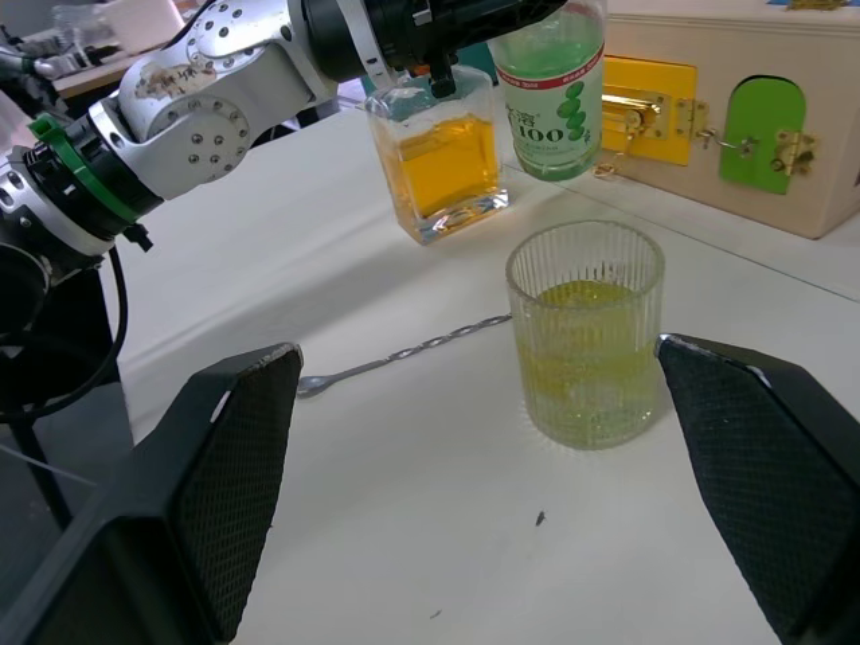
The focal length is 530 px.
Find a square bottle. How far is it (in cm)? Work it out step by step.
Location: (442, 153)
Endpoints: (384, 171), (494, 137)
Size in the image = √((494 − 384)² + (171 − 137)²) = 115 px
Physical size ≈ 9.5 cm
Depth = focal length × physical size / size in the image = 530 × 9.5 / 115 = 43.8 cm
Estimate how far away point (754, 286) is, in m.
0.323
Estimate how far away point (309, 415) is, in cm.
32.2
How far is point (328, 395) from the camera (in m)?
0.332
